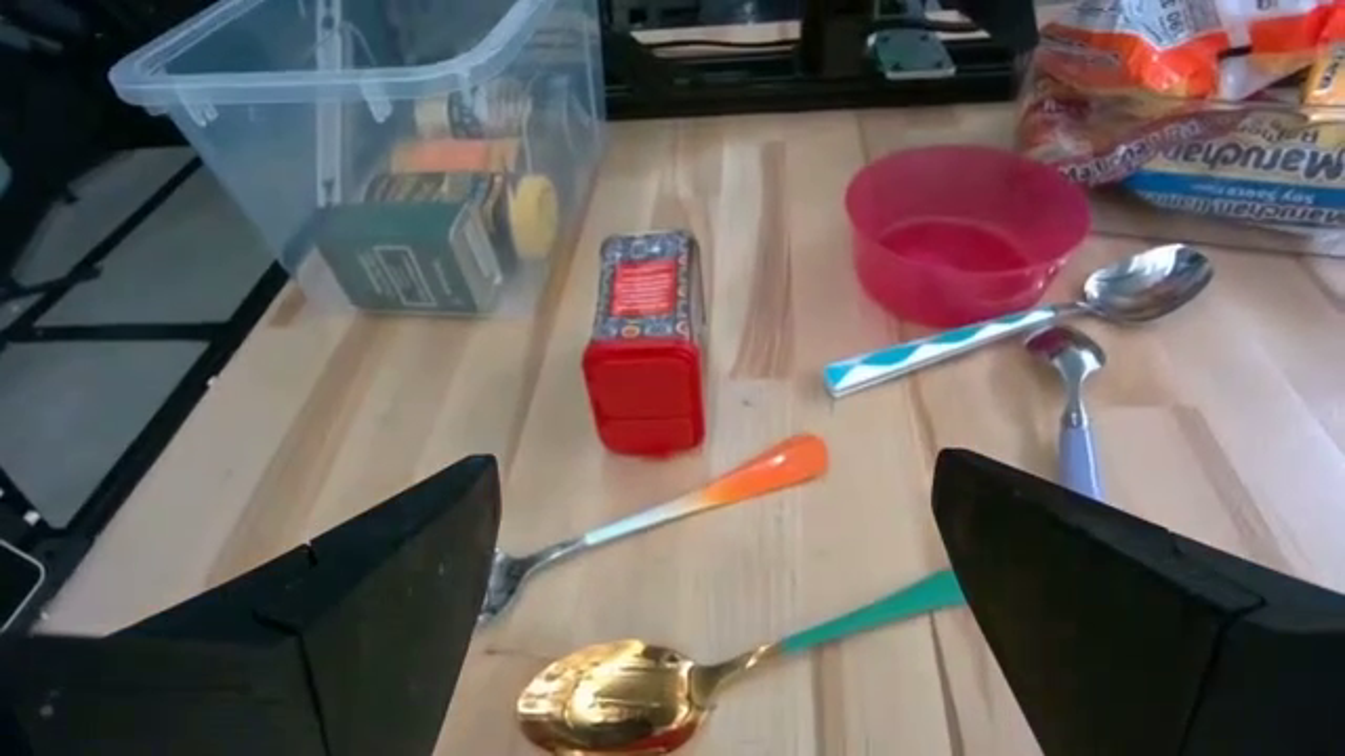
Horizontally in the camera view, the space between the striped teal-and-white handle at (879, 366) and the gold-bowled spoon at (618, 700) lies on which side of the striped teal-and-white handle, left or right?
left

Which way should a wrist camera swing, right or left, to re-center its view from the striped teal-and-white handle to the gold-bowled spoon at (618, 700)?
left

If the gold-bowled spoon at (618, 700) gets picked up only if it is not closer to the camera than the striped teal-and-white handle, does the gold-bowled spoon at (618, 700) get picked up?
no

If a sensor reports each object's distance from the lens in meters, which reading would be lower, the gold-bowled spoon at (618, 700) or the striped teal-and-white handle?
the gold-bowled spoon

